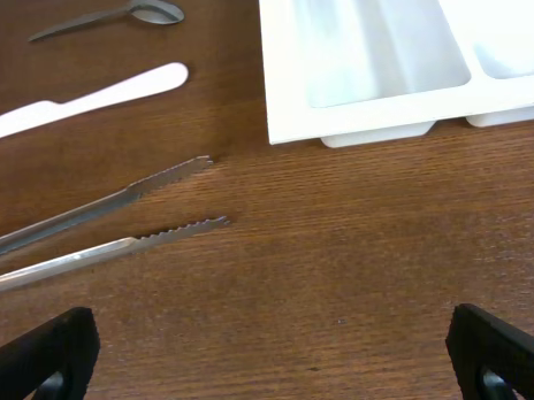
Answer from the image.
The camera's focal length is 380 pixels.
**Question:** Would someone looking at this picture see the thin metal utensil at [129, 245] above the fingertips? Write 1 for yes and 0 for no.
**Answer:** 1.

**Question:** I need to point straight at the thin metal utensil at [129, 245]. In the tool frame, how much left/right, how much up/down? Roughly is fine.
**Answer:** To center the thin metal utensil at [129, 245] on the tool axis, the gripper moves 8 centimeters left and 4 centimeters down.

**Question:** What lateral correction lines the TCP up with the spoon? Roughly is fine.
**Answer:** Roughly 9 centimeters left for the spoon.

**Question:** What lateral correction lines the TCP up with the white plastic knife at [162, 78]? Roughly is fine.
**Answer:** Roughly 8 centimeters left for the white plastic knife at [162, 78].

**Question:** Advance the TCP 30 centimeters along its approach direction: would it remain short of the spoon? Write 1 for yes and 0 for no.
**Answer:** 0

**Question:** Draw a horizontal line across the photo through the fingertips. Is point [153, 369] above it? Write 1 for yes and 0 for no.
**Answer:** 0.

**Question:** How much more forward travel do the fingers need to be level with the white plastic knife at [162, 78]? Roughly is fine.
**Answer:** About 19 centimeters along the axis.

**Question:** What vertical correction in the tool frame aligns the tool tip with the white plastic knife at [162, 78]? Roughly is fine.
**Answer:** About 3 centimeters up.

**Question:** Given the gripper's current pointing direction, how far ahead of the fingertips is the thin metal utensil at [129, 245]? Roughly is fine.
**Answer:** 10 centimeters forward.

